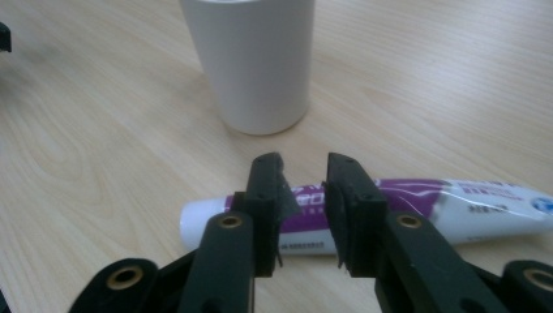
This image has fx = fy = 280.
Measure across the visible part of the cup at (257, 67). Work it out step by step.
Real size: about 6.5 cm
Opposite edges: (202, 67), (309, 67)
Size in the image = 309 - 202 = 107 px
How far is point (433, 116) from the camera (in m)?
0.203
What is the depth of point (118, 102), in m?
0.240
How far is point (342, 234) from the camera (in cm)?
8.5
